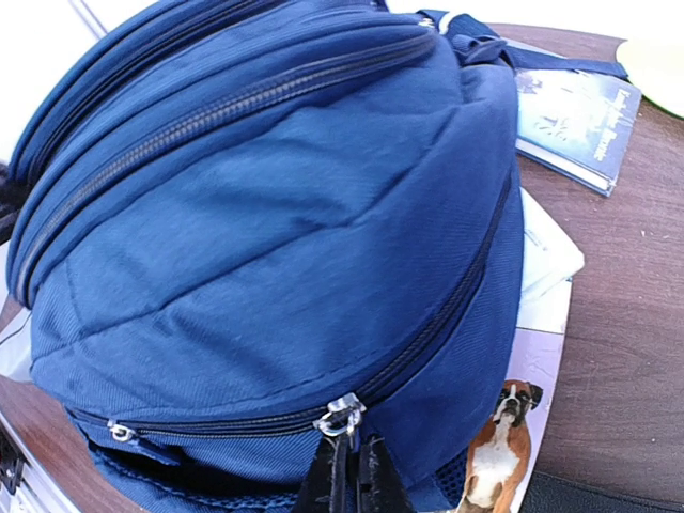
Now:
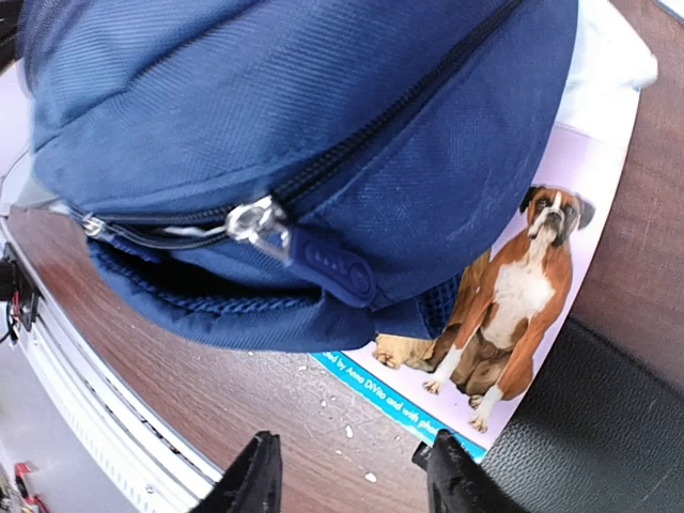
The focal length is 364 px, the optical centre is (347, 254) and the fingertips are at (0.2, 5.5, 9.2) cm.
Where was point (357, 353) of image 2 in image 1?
out of view
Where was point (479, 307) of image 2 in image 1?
[466, 480]
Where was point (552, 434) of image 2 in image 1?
out of view
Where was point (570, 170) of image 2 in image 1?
[521, 362]
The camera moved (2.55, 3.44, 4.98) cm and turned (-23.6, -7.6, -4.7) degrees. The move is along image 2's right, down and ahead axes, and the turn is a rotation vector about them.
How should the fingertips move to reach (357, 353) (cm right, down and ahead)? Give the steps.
In image 1: out of view, so can't triangulate
Depth ≈ 17.2 cm
Right of the camera = (x − centre x) × depth ÷ focal length = (357 − 347) × 17.2 ÷ 364 = 0.5 cm
Down from the camera = (y − centre y) × depth ÷ focal length = (353 − 254) × 17.2 ÷ 364 = 4.7 cm
From the fingertips = (right, down, depth) − fingertips = (0.5, 4.7, 17.2) − (0.2, 5.5, 9.2) = (0.3, -0.8, 8.0) cm
Is that point where the fingertips would close? no
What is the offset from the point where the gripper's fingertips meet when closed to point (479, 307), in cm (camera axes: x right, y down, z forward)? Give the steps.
In image 1: (466, 480)
Lens distortion: too large to triangulate
Depth ≈ 15.0 cm
Right of the camera ≈ 5.7 cm
Down from the camera ≈ 2.3 cm
From the fingertips = (right, down, depth) − fingertips = (5.7, 2.3, 15.0) − (0.2, 5.5, 9.2) = (5.5, -3.2, 5.8) cm
Is that point where the fingertips would close? no
